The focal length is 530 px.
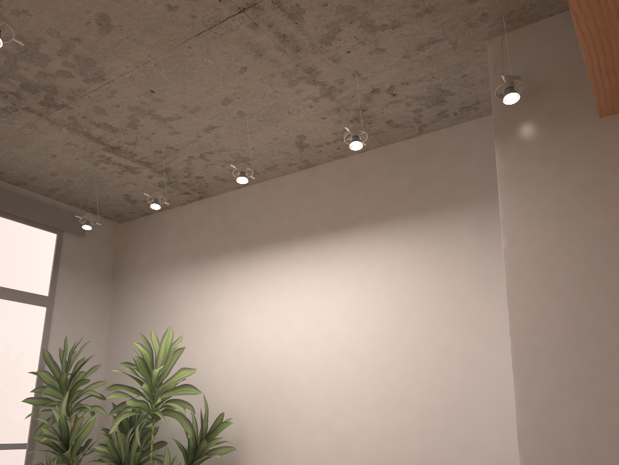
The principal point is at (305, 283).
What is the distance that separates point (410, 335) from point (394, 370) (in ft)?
0.81

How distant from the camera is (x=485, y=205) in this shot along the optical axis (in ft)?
10.9

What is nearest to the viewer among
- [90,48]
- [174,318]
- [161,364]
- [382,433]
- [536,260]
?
[536,260]

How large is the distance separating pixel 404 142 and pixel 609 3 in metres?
2.07

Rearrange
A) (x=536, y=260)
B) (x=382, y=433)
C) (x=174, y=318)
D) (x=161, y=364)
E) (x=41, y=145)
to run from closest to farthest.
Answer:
(x=536, y=260)
(x=382, y=433)
(x=161, y=364)
(x=41, y=145)
(x=174, y=318)

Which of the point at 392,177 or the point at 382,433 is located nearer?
the point at 382,433

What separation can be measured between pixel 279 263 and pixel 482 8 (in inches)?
89.0

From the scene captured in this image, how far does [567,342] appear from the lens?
88.8 inches

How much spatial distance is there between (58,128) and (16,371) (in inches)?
81.9

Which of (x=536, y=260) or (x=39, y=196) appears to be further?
(x=39, y=196)

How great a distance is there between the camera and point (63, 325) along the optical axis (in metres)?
4.87

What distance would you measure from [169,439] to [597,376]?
3.39m

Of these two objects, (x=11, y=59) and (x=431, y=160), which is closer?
(x=11, y=59)

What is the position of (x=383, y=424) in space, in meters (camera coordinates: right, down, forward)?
(0.50, 0.89, 3.41)

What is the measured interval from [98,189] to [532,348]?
12.6ft

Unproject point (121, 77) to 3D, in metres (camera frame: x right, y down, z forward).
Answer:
(-1.08, -1.22, 3.14)

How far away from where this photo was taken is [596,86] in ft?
7.07

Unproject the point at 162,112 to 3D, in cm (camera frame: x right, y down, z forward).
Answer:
(-94, -112, 349)

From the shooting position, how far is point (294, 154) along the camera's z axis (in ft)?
13.2

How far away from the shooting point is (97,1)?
2.57 meters

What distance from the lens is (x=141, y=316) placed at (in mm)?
5012

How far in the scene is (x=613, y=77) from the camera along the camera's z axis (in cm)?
210

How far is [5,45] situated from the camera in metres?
2.89
